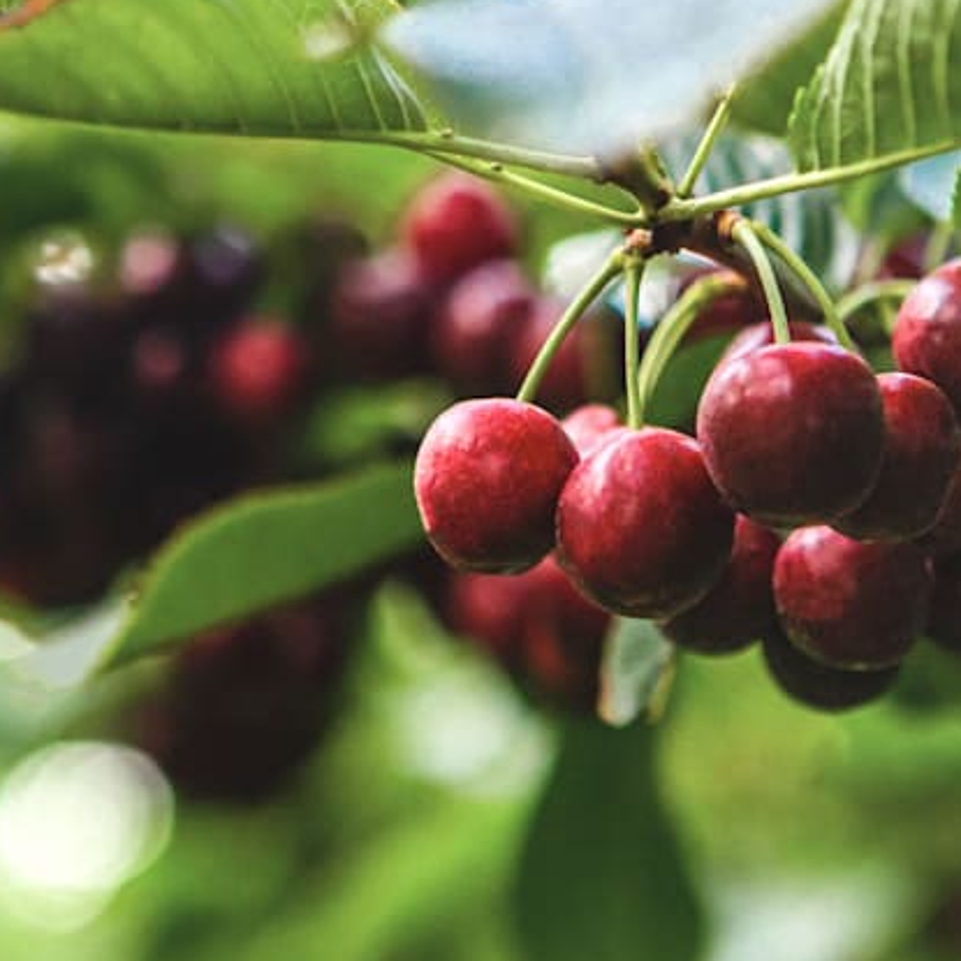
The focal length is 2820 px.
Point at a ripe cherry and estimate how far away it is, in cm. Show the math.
Pixel: (644, 524)
Endpoints: (635, 429), (654, 617)
Size in the image = √((654 - 635)² + (617 - 429)²) = 189 px
Physical size ≈ 2.5 cm
Depth = focal length × physical size / size in the image = 2820 × 2.5 / 189 = 37.3 cm
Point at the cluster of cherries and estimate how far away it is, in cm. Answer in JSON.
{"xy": [797, 501], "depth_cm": 35.6}
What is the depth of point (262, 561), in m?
0.51
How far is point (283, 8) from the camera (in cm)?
34.3
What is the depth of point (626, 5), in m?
0.31
